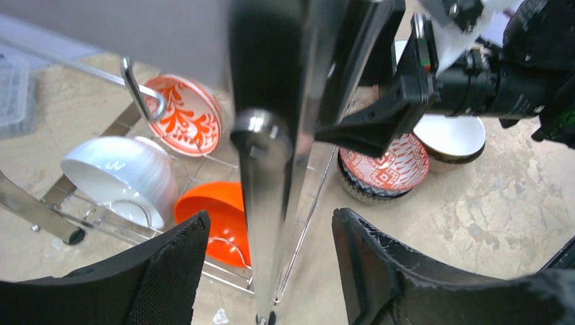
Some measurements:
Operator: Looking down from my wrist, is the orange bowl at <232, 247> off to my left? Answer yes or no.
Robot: yes
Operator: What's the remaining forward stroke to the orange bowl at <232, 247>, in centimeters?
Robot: The orange bowl at <232, 247>: 7.5 centimeters.
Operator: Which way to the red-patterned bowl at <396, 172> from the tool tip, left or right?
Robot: Hmm, right.
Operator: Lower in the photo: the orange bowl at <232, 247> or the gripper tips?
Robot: In the photo, the orange bowl at <232, 247> appears lower than the gripper tips.
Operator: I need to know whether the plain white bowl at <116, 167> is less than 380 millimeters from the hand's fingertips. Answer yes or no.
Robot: yes
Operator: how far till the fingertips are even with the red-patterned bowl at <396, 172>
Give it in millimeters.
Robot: That'd be 194 millimeters.
